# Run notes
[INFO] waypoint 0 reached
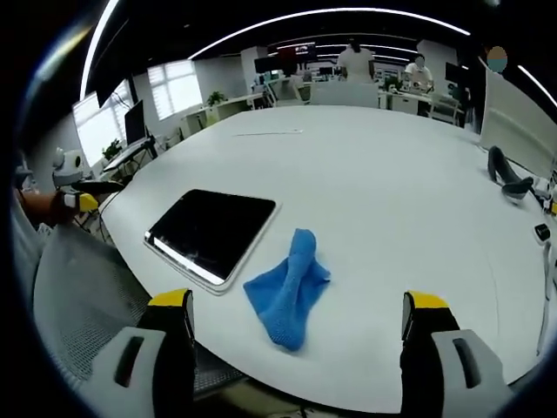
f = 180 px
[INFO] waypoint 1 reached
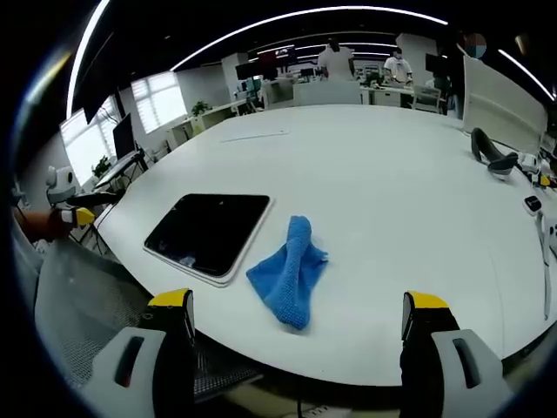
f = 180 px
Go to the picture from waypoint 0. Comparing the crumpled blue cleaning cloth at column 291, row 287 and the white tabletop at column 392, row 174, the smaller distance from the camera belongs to the crumpled blue cleaning cloth.
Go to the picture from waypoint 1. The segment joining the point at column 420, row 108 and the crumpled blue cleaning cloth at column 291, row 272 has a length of 3.461 metres.
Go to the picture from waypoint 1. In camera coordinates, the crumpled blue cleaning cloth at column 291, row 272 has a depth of 0.160 metres.
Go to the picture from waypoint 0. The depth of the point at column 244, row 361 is 0.123 metres.
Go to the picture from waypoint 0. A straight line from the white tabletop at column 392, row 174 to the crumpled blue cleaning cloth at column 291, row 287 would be 0.299 metres long.
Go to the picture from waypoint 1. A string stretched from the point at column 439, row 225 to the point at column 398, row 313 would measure 0.144 metres.
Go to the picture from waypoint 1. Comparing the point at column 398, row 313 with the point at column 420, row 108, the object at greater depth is the point at column 420, row 108.
